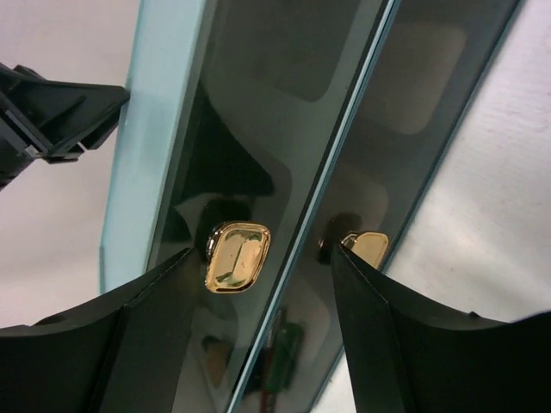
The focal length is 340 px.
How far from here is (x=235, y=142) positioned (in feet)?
0.478

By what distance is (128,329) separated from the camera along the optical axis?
0.077 metres

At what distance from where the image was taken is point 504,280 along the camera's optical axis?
0.565 ft

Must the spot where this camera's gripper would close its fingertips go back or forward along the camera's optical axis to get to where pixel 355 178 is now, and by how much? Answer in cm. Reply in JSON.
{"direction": "forward", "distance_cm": 3.3}

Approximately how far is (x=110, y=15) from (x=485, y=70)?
1.794ft

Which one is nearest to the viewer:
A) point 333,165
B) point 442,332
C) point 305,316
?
point 442,332

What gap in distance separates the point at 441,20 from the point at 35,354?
0.641 ft

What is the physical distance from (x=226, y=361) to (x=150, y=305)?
13.6cm

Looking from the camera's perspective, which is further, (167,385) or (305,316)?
(305,316)

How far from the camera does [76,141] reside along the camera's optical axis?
30.5 centimetres

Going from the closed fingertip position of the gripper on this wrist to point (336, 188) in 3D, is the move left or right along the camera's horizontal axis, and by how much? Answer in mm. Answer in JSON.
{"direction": "right", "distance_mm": 36}

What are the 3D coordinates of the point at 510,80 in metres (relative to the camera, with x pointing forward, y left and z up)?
(0.181, -0.126, 0.069)

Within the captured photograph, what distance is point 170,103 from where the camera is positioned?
0.144 metres

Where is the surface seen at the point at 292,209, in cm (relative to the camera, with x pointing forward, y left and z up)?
(17.4, -0.8, 0.0)

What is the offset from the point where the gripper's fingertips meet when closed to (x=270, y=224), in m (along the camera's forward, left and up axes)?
(0.023, -0.002, 0.012)

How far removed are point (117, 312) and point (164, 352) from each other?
30mm

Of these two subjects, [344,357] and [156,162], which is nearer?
[156,162]

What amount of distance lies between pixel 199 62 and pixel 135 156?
4.82 inches

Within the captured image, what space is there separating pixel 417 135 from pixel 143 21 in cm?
23.0

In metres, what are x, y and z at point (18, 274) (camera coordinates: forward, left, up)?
(0.667, 0.514, -0.131)

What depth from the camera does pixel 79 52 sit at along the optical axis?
0.528 m

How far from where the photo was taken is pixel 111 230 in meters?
0.310

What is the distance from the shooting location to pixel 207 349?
19.7 centimetres

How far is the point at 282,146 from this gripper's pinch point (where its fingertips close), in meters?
0.049

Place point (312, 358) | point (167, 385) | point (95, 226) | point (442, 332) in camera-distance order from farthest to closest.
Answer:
point (95, 226) > point (312, 358) > point (167, 385) > point (442, 332)

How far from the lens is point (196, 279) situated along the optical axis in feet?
0.459

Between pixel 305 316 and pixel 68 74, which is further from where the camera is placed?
pixel 68 74
